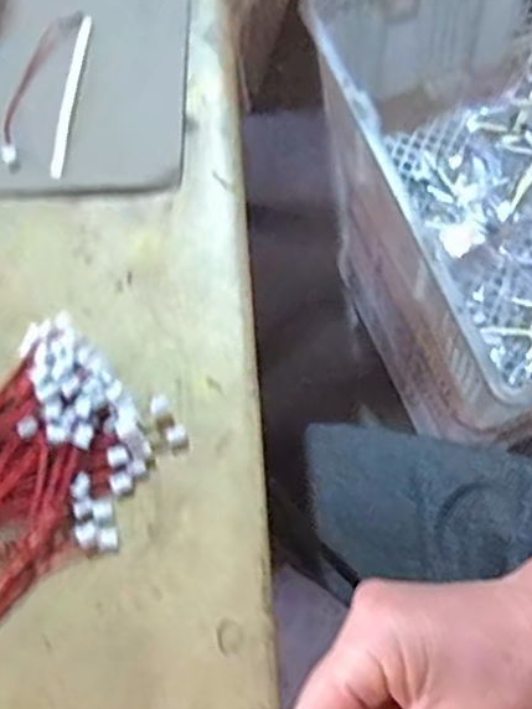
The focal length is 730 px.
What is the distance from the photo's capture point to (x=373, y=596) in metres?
0.269

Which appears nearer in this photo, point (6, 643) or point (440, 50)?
point (6, 643)

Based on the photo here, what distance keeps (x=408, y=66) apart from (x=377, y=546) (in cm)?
61.1

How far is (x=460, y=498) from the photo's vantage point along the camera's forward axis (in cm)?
50.5

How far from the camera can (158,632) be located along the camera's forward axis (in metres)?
0.315

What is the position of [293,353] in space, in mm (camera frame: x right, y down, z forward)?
(45, 1, 1150)

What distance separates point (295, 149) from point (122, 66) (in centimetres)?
91.3

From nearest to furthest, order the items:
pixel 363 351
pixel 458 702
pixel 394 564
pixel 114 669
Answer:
pixel 458 702
pixel 114 669
pixel 394 564
pixel 363 351

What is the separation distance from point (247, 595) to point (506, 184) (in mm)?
656

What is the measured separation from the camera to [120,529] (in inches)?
12.95

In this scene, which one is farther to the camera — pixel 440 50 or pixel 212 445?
pixel 440 50

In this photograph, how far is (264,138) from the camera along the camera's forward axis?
51.55 inches

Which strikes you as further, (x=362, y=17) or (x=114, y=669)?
(x=362, y=17)

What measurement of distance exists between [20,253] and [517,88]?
2.305 ft

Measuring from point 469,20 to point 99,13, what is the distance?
0.566 meters

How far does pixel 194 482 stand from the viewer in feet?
1.098

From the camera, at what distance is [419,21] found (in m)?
0.830

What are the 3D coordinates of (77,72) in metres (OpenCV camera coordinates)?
(-0.101, -0.153, 0.418)

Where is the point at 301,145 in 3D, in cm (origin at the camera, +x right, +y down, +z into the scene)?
(6.6, -36.2, 129.9)

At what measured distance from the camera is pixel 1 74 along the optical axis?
1.379ft

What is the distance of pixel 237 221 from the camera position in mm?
383

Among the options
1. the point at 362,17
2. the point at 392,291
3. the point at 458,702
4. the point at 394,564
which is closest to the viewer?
the point at 458,702

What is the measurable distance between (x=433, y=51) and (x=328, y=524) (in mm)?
599
